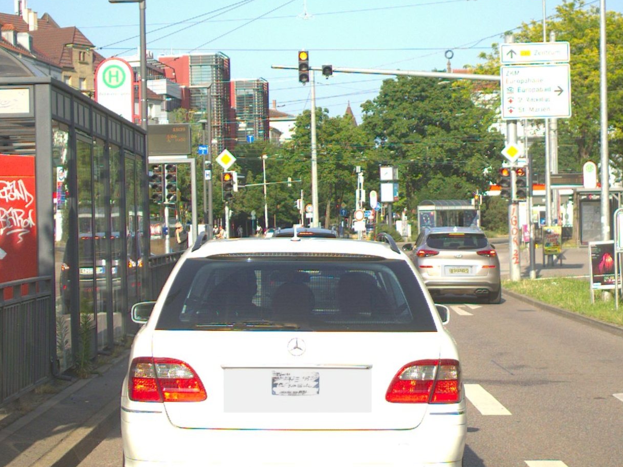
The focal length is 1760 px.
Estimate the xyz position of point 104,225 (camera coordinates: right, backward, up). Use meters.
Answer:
(-2.02, -17.22, 0.07)

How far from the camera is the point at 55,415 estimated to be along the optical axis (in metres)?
13.1

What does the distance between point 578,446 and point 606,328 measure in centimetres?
1623

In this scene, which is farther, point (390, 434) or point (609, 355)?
point (609, 355)

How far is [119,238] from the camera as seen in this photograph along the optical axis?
18713 mm

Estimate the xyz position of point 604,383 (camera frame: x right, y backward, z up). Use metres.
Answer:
(3.00, -18.02, -1.52)

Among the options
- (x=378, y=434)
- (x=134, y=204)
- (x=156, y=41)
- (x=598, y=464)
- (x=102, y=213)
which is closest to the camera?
(x=378, y=434)

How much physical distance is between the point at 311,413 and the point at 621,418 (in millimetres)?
6914

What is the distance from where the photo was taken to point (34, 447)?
11.3 m

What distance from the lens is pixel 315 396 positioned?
328 inches

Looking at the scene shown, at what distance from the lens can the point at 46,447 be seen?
1136 cm

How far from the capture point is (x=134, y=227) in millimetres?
20134

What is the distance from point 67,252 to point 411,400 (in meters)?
6.91

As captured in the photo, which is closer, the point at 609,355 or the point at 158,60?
the point at 609,355

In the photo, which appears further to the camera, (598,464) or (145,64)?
(145,64)

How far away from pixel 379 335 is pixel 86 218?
8166 millimetres

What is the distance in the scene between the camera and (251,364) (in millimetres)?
8179

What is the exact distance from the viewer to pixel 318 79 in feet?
148

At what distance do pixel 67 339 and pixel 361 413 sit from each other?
6.64 meters

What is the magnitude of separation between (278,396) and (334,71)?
122ft

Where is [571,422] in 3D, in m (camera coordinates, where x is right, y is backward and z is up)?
(2.11, -14.28, -1.52)

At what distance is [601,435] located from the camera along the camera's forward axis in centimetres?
1350

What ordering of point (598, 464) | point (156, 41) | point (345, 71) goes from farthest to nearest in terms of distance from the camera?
1. point (345, 71)
2. point (156, 41)
3. point (598, 464)
